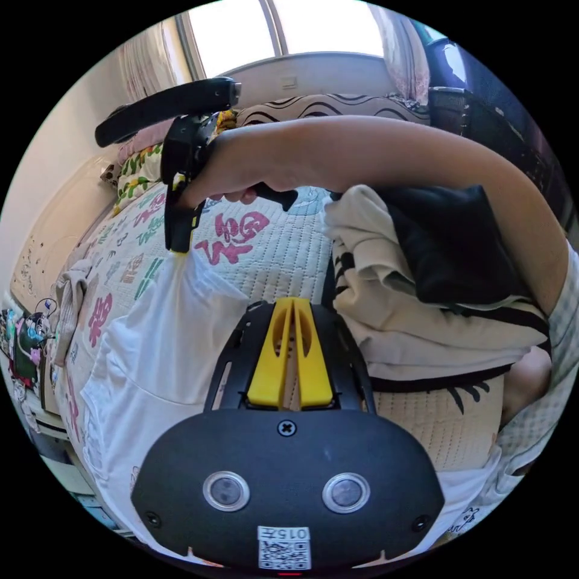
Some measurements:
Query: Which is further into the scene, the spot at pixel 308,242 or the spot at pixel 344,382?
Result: the spot at pixel 308,242
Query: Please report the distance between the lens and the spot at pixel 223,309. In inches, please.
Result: 8 inches
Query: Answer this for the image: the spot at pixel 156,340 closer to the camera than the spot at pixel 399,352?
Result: nope
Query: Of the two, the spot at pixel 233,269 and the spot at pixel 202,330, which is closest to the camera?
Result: the spot at pixel 202,330
